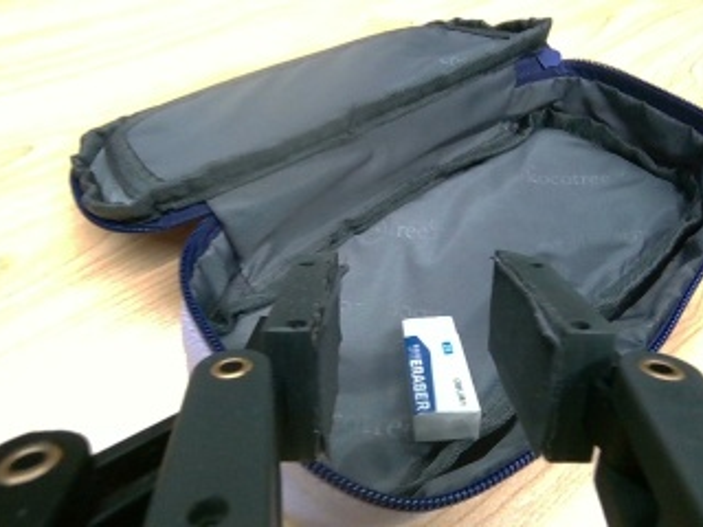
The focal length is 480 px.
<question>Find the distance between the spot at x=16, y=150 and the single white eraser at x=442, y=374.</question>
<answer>8.7 inches</answer>
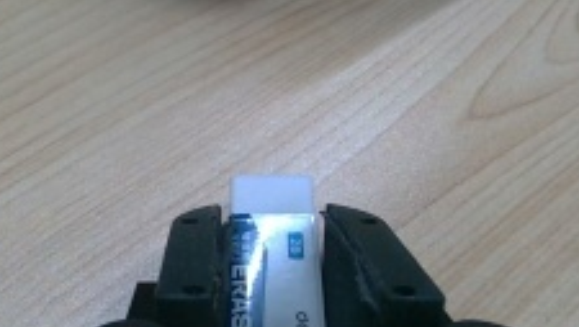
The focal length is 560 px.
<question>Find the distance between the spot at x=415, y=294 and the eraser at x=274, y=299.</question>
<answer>1.1 inches</answer>
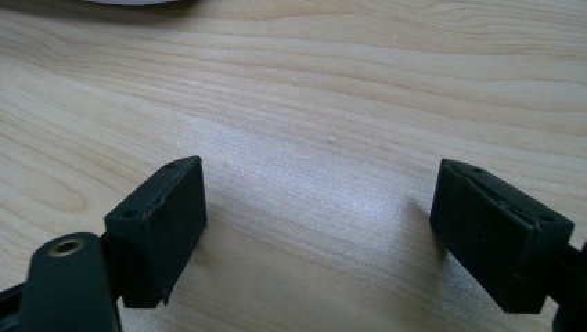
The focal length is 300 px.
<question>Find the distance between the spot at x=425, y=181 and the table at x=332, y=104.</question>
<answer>1.9 inches</answer>
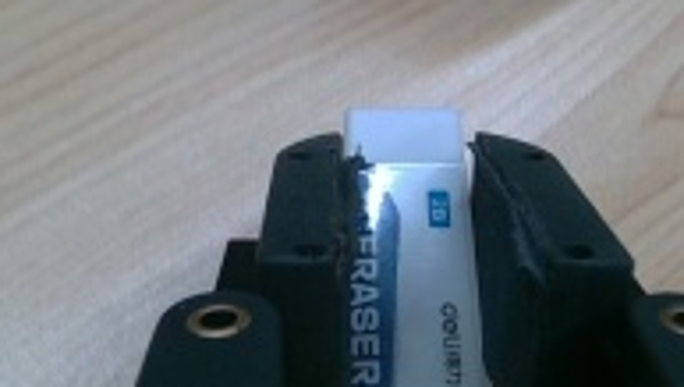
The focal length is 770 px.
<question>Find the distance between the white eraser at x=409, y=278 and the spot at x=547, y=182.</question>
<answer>0.8 inches</answer>
